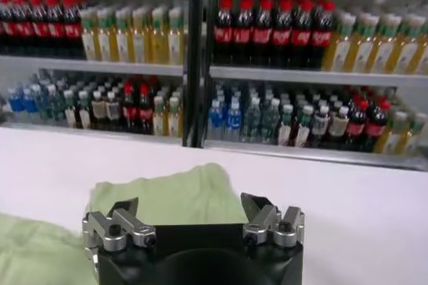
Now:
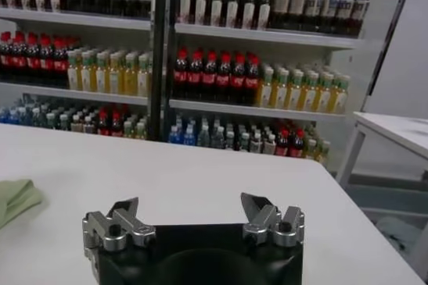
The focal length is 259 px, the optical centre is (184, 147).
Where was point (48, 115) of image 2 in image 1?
[65, 93]
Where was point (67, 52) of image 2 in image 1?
[80, 13]
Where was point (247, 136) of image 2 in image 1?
[310, 110]
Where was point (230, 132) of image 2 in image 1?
[287, 105]
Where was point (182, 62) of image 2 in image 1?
[226, 16]
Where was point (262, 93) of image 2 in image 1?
[336, 52]
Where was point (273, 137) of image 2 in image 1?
[345, 110]
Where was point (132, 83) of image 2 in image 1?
[162, 48]
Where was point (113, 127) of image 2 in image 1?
[141, 105]
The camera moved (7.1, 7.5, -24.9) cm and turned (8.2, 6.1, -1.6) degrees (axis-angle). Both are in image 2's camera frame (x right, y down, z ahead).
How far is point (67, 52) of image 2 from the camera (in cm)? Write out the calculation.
Match in image 1: (80, 13)
Lens distortion: small
With the camera's turn undone = (80, 13) rotated by (-8.2, -6.1, 1.6) degrees = (58, 49)
Shift in x = 58 - 67 = -9 px, too small to triangulate
Depth by eye ≈ 128.5 cm
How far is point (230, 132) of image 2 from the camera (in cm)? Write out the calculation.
Match in image 1: (287, 105)
Lens distortion: small
With the camera's turn undone = (287, 105) rotated by (-8.2, -6.1, 1.6) degrees = (256, 146)
Shift in x = 256 - 230 = 26 px
Pixels from centre = 256 - 184 = 72 px
Depth = (focal length × move right - pixels from centre × move ahead) / shift = (259 × 7.1 - 72 × (-24.9)) / 26 = (1838.9 - (-1792.8)) / 26 = 3631.7 / 26 = 139.7 cm
